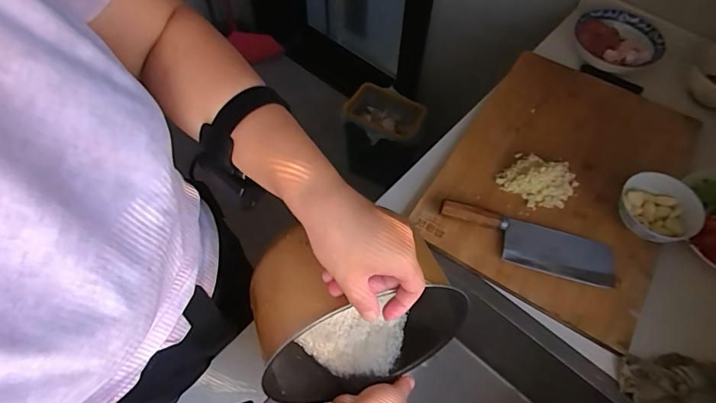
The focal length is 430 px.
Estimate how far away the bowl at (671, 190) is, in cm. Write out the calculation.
Opposite edges: (618, 211), (705, 211)
Real span ≈ 13.1 cm
Apparent span = 705 - 618 = 87 px
Distance from the camera = focal length · real span / apparent span = 430 · 13.1 / 87 = 64.7 cm
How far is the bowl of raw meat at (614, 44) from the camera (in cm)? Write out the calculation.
Opposite edges: (575, 40), (665, 41)
Real span ≈ 17.8 cm
Apparent span = √((665 - 575)² + (41 - 40)²) = 90 px
Distance from the camera = focal length · real span / apparent span = 430 · 17.8 / 90 = 85.0 cm
